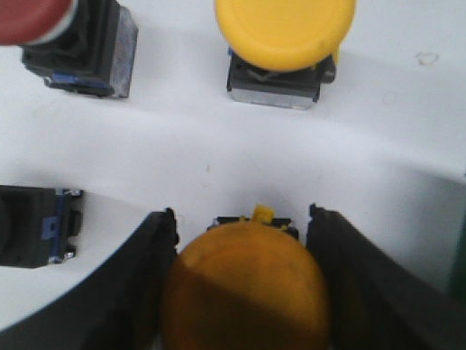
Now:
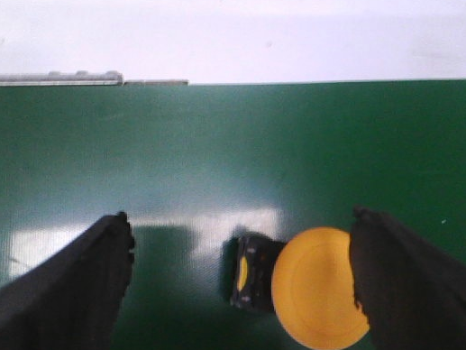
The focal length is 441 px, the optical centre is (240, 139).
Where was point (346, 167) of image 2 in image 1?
out of view
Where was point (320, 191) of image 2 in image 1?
out of view
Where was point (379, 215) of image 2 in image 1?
on the gripper
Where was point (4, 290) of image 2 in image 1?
on the gripper
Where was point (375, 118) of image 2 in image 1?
out of view
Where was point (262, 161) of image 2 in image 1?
out of view
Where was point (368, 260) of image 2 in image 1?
on the gripper
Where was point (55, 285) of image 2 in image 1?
on the gripper
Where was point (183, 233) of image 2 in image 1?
out of view
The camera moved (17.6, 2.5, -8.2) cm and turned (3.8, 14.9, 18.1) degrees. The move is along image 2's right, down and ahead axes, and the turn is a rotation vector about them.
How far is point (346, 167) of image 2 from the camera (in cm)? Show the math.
Match in image 1: out of view, so can't triangulate
Depth by eye ~ 23.3 cm
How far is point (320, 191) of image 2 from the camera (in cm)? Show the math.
Match in image 1: out of view, so can't triangulate
Depth by eye ~ 22.9 cm
